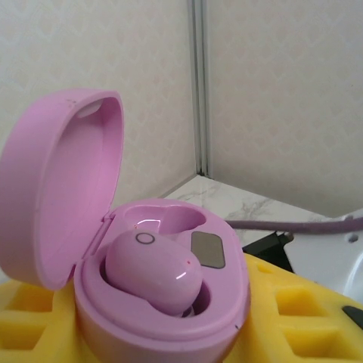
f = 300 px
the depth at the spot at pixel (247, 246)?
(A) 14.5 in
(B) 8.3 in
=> (B)
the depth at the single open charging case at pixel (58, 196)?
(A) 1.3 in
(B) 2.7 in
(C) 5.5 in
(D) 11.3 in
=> (B)
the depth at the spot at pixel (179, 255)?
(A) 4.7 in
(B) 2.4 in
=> (B)
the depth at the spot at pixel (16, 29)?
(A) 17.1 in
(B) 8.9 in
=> (A)
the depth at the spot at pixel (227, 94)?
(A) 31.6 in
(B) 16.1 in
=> (A)
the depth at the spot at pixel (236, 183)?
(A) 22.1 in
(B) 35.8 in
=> (B)
